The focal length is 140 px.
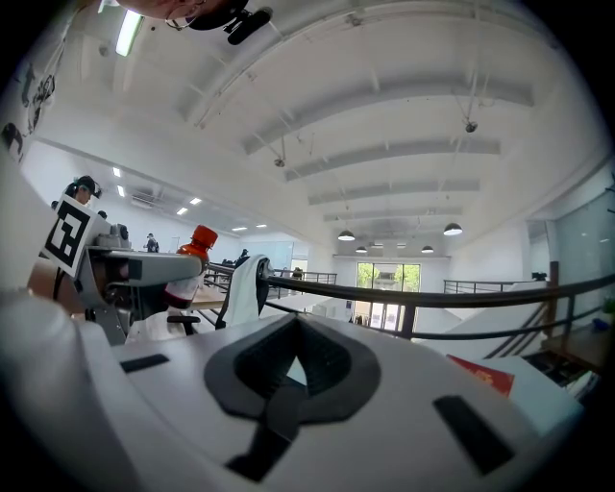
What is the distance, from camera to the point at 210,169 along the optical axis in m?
2.446

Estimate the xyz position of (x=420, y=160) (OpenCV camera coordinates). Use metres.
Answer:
(2.894, -2.057, 2.644)

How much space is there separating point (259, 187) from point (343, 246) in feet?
16.547

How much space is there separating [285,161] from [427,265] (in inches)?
264.86

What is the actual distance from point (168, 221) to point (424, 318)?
450.25 inches

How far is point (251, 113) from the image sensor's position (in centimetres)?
205.2

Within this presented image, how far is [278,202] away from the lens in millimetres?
4088

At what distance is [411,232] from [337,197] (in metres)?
3.719

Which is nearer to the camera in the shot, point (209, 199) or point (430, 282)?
point (209, 199)

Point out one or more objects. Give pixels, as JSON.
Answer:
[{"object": "washed-out ceiling", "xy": [405, 105]}]

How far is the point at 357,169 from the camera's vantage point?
3494 millimetres

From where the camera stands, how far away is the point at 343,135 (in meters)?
2.550

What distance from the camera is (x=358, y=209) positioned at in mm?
5340

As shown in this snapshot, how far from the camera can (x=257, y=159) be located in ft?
10.590

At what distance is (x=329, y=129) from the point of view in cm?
245.6

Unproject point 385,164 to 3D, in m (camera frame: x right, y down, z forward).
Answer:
(2.142, -2.048, 3.099)

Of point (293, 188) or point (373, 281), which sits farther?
point (373, 281)

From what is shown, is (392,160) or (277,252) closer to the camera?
(392,160)
